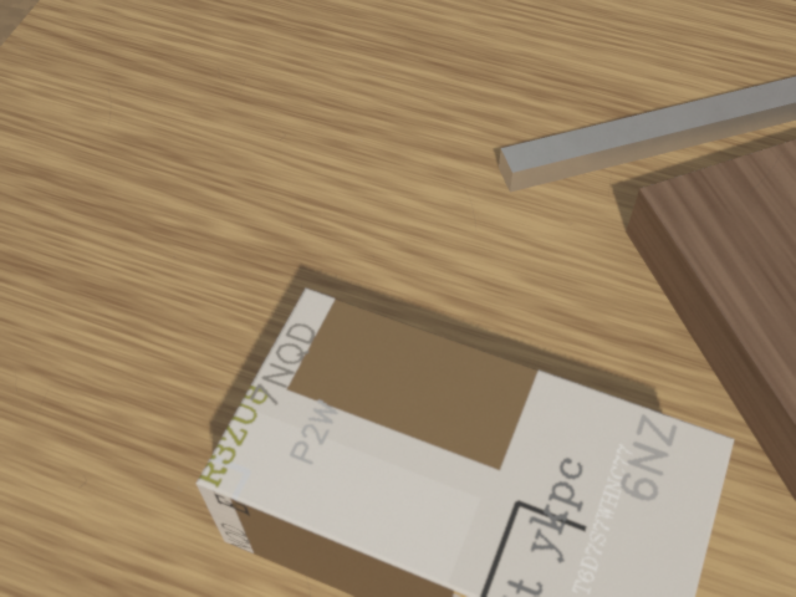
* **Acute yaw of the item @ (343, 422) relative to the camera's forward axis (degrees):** 66
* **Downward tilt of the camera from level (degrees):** 57
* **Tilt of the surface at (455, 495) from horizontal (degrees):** 0
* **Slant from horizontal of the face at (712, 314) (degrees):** 90
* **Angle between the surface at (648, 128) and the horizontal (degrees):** 0
